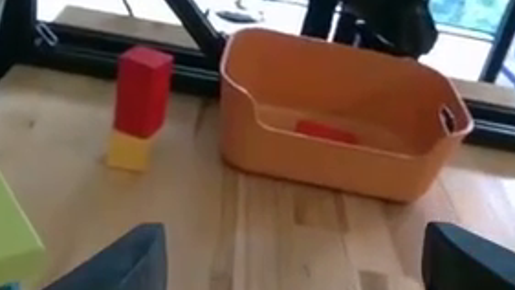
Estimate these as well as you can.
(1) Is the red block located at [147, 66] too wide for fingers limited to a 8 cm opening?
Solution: No.
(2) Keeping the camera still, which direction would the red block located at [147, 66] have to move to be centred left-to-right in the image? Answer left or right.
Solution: right
